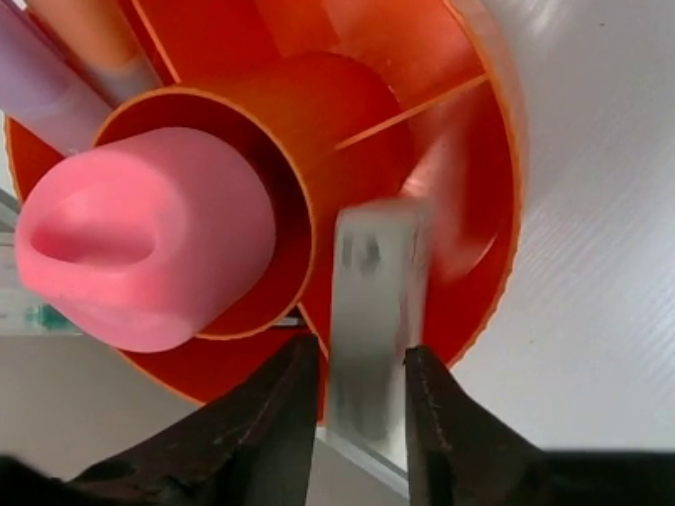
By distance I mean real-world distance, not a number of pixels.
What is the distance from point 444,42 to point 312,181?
9.5 cm

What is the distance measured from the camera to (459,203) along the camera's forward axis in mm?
227

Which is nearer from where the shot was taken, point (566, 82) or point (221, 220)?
point (221, 220)

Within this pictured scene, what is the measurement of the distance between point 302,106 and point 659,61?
132mm

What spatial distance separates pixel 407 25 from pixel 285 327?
0.364ft

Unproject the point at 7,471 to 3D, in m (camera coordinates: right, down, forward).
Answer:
(-0.019, 0.013, 0.038)

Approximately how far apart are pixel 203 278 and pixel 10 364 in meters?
0.253

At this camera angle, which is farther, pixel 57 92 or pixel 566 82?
pixel 566 82

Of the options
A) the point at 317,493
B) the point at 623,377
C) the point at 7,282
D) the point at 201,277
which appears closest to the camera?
the point at 201,277

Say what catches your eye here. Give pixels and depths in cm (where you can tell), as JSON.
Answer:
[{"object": "blurred white block", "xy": [377, 295], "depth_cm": 14.4}, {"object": "orange-red round tub", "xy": [494, 94]}, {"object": "pink stubby cylinder", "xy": [143, 252], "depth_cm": 12.1}]

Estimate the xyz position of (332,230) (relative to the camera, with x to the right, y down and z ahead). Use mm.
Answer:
(-1, -5, 158)

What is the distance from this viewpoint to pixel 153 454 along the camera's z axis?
83mm

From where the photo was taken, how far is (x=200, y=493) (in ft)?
0.209

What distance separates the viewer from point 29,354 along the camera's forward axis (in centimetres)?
34.3

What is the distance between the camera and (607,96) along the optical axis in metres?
0.228

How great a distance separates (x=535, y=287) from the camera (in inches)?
10.28

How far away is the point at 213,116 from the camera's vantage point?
15.3 cm

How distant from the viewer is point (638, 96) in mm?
224
